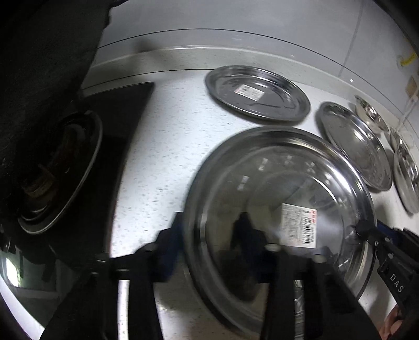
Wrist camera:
depth from camera for the surface at x=143, y=293
Give it in mm. Number only. 47
In this picture, how far from the camera is the black gas stove near x=86, y=162? Give it in mm. Number only. 144
What distance separates the surface at x=158, y=123 from the camera? Give it in mm. Number only. 184
Depth-wise, which is further back, the surface at x=228, y=228 or the surface at x=291, y=132? surface at x=291, y=132
i need the depth for the surface at x=157, y=164
Give it in mm. Number only. 155
